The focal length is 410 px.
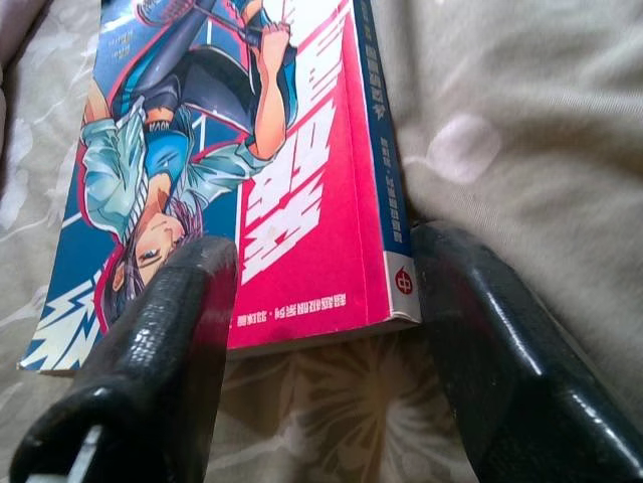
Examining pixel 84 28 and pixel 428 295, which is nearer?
pixel 428 295

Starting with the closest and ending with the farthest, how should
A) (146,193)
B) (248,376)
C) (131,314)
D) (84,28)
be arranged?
(131,314)
(248,376)
(146,193)
(84,28)

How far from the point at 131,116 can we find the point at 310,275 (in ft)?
0.424

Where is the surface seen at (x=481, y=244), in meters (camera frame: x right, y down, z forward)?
(0.036, 0.001, 0.088)

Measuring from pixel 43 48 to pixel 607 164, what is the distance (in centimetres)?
35.0

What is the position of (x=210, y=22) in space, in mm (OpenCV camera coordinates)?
(-48, -96, 177)

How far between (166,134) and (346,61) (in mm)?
84

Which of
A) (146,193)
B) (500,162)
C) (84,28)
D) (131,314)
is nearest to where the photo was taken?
(131,314)

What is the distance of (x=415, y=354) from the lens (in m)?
0.104

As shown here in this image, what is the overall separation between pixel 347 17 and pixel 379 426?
0.127 meters

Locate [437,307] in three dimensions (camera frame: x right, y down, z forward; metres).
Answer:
(0.028, 0.017, 0.095)

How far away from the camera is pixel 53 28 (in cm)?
29.1

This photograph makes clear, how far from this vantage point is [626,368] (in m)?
0.077

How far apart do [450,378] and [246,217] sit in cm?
7.8

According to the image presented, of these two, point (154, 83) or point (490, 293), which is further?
point (154, 83)

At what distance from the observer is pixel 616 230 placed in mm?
79

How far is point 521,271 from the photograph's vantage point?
83 mm

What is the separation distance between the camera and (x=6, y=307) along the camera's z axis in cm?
19.7

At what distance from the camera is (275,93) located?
14.3cm

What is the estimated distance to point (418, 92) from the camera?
0.118 metres

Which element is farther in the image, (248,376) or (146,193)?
(146,193)

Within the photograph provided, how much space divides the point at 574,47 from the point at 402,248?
63mm

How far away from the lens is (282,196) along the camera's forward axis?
0.126 meters
